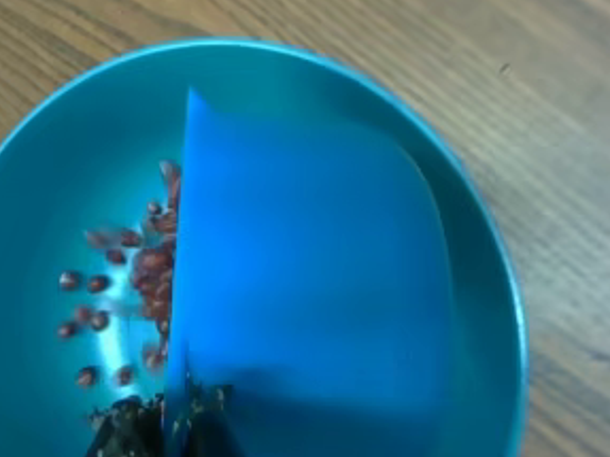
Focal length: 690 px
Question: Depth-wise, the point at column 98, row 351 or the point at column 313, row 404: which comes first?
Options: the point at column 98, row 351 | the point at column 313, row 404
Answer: the point at column 313, row 404

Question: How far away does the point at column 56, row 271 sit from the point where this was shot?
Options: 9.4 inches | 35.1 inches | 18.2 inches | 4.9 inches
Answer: 9.4 inches

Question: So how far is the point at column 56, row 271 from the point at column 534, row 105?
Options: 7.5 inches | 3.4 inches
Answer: 7.5 inches

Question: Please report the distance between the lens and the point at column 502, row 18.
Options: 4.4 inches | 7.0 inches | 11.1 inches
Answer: 11.1 inches

